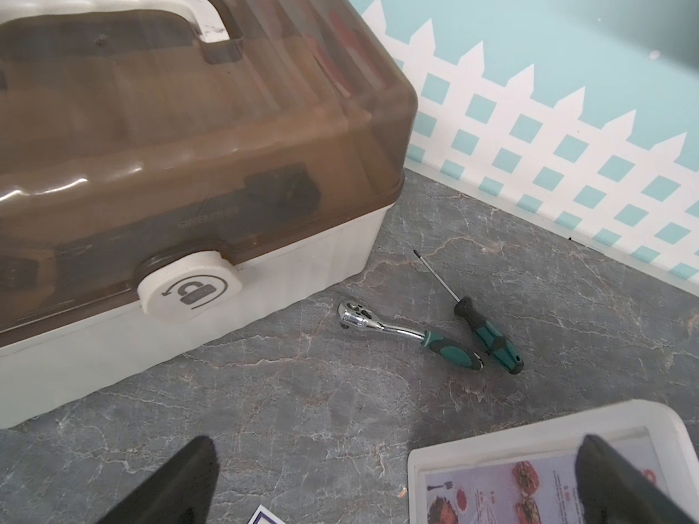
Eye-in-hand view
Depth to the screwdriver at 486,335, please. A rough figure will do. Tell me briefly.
The screwdriver at 486,335 has a depth from the camera of 37 cm.
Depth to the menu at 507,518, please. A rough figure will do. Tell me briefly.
The menu at 507,518 has a depth from the camera of 21 cm.
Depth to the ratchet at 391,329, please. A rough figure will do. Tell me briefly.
The ratchet at 391,329 has a depth from the camera of 37 cm.
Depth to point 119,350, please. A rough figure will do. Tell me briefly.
Point 119,350 has a depth from the camera of 28 cm.
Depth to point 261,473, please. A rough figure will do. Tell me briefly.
Point 261,473 has a depth from the camera of 31 cm.
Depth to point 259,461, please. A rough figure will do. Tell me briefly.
Point 259,461 has a depth from the camera of 31 cm.
